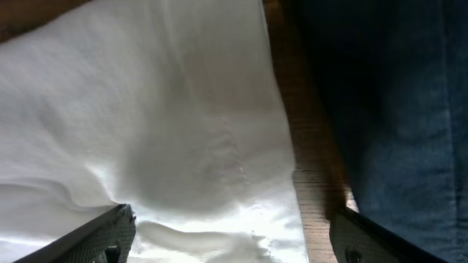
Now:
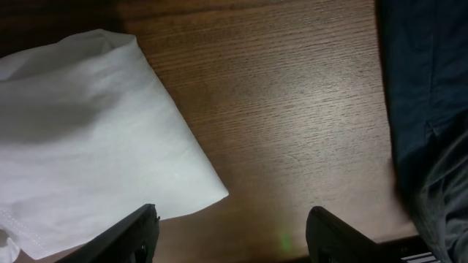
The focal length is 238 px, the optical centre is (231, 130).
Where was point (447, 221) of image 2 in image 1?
out of view
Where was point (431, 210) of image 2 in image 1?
out of view
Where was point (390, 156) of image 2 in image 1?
out of view
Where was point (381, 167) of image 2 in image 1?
out of view
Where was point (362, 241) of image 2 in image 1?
on the gripper
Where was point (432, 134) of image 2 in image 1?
out of view
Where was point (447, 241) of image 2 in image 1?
out of view
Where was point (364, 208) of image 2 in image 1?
out of view
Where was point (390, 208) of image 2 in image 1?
out of view
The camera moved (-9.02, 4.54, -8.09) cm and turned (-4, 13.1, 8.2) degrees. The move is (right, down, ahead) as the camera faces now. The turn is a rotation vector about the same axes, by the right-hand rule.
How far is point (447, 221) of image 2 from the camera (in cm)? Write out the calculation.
Match in image 1: out of view, so can't triangulate
Estimated depth ~ 24.2 cm
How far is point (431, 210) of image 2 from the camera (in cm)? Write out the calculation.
Match in image 1: out of view, so can't triangulate
Estimated depth ~ 22.4 cm
